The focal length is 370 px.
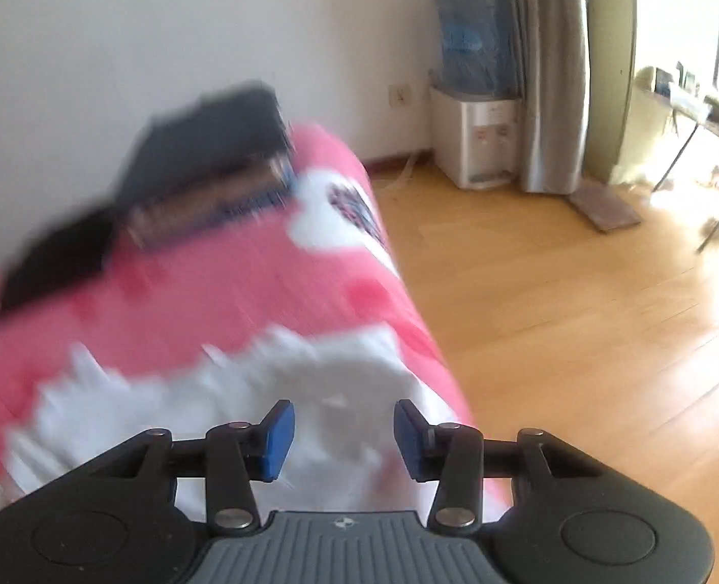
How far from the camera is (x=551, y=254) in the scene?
1074mm

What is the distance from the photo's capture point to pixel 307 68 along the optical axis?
1.101 meters

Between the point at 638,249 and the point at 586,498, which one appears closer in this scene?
the point at 586,498

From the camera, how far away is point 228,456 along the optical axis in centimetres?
7.4

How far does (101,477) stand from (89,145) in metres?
1.429

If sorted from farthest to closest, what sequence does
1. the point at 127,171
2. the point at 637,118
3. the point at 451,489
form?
the point at 637,118
the point at 127,171
the point at 451,489

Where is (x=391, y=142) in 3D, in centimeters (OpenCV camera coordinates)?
(12.6, -58.9, 139.6)

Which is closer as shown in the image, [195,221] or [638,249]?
[195,221]

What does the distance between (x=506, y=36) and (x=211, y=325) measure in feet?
3.890

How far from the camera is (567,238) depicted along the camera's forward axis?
111.7 centimetres

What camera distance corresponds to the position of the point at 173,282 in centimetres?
41.1

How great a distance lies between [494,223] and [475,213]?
0.266ft

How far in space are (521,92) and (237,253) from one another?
1139 mm

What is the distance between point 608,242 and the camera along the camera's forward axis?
3.544 ft

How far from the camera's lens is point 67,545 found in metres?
0.035

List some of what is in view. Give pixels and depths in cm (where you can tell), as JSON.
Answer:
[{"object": "wooden floor", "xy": [577, 325], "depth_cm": 88.2}, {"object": "water dispenser", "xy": [475, 121]}, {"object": "curtain", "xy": [551, 82], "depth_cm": 95.4}]

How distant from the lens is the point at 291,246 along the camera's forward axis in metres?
0.415

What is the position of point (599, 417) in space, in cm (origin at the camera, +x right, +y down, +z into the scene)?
(55.9, 27.8, 70.4)
